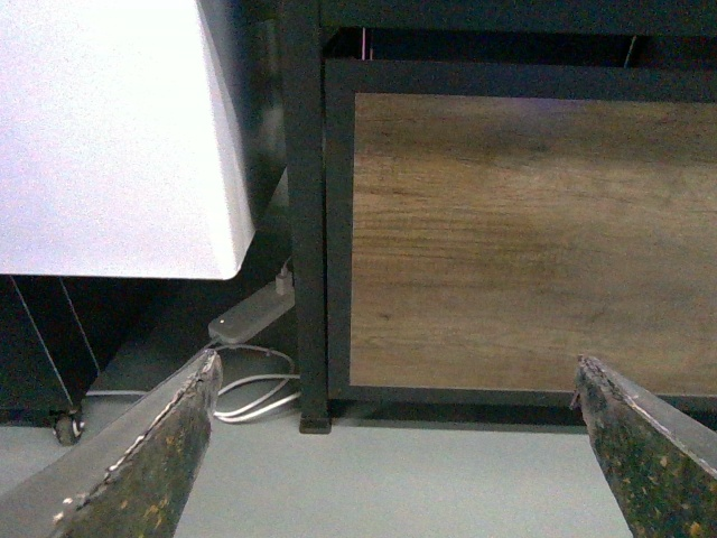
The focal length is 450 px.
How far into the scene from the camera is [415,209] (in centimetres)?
46.5

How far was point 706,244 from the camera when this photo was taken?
0.479 m

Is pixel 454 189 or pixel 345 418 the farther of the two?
pixel 345 418

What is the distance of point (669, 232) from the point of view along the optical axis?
0.471m

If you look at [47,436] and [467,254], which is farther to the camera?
[47,436]

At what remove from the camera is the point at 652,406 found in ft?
0.262

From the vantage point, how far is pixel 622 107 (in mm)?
404

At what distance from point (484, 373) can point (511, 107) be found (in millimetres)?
352

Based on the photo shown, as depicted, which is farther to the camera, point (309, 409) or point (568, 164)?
point (309, 409)

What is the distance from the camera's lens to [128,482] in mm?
67

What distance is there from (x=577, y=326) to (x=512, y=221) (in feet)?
0.588

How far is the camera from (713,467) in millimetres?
66

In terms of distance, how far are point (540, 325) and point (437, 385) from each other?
6.54 inches

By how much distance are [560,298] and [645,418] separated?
1.584 ft

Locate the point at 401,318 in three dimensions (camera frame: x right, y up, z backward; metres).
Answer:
(0.054, -0.057, -0.554)

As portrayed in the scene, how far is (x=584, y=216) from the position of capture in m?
0.463

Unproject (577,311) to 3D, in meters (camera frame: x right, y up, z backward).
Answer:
(0.263, -0.045, -0.533)

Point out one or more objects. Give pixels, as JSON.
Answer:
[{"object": "power strip", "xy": [252, 315]}, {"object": "large white box", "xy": [113, 135]}]
